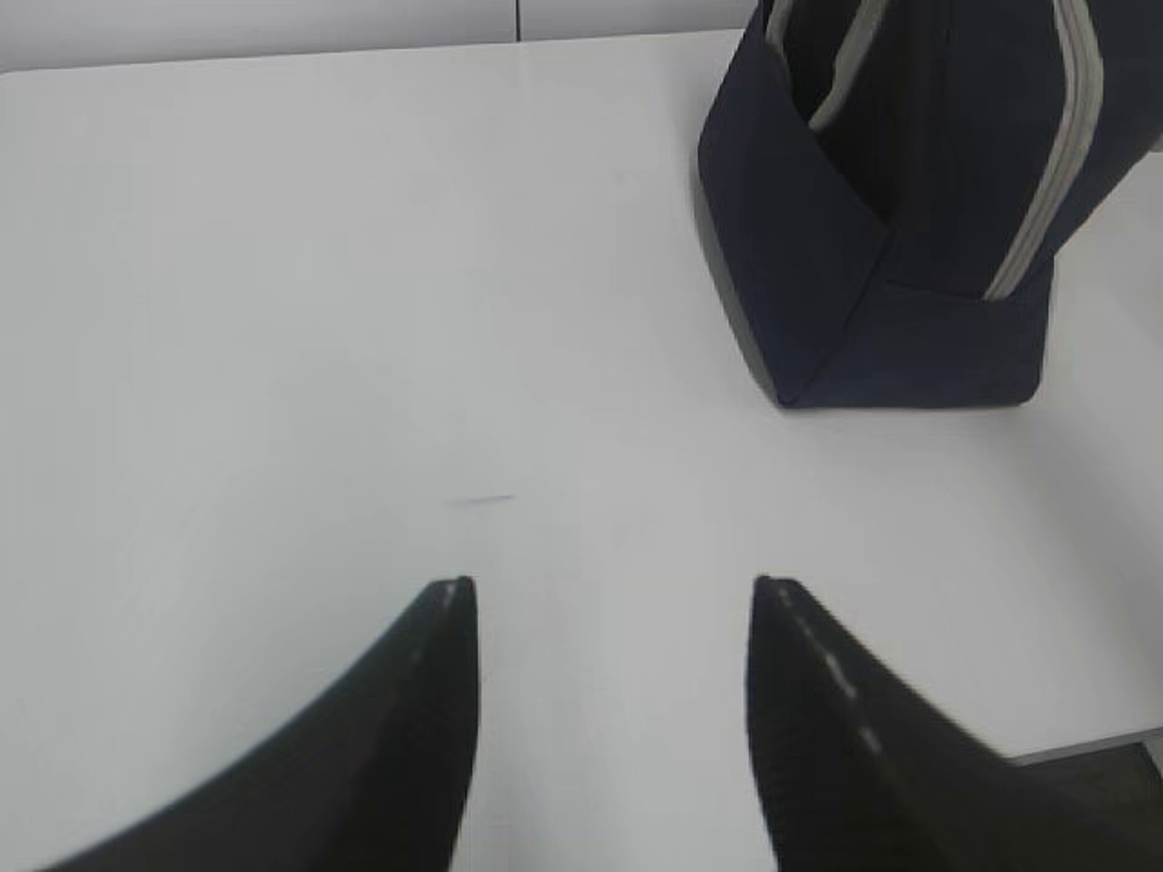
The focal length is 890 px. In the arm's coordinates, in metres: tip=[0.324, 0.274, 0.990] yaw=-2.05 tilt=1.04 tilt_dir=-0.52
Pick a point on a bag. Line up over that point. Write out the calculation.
Bag: at (905, 155)
Going straight down, the gripper lands: below the picture
Offset right in the picture ≈ 0.131 m
Offset up in the picture ≈ 0.253 m
Picture right, in the arm's axes = (cos(yaw), sin(yaw)) = (cos(-2.05), sin(-2.05)) = (-0.461, -0.887)
Picture up, in the arm's axes = (-sin(yaw), cos(yaw)) = (0.887, -0.461)
Move = offset right × picture right + offset up × picture up = 0.131 × (-0.461, -0.887) + 0.253 × (0.887, -0.461) = (0.164, -0.233) m
Target = tip + move = (0.324, 0.274) + (0.164, -0.233) = (0.488, 0.041) m
Distance to move = √(0.164² + (-0.233)²) = 0.285 m
Already lined up (within 0.02 m)? 0.285 ≥ 0.02, so no
